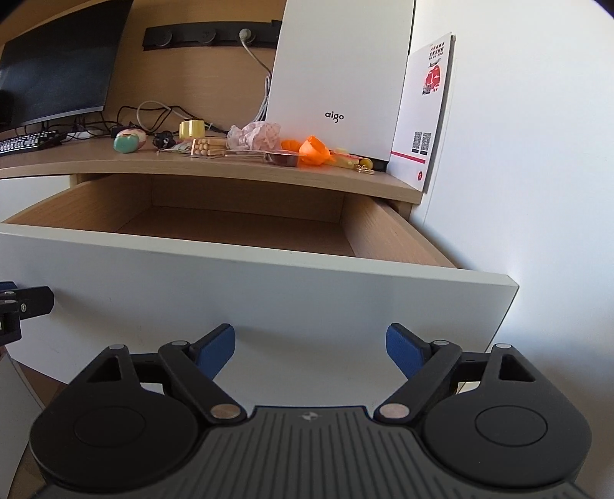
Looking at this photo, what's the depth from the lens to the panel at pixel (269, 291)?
12.3 cm.
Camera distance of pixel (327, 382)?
14.4 cm.
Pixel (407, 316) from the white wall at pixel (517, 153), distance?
16.7 cm.
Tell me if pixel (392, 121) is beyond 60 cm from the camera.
No.
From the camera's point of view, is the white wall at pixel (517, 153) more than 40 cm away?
No.
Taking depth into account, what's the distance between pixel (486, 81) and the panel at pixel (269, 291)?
27.3 cm.
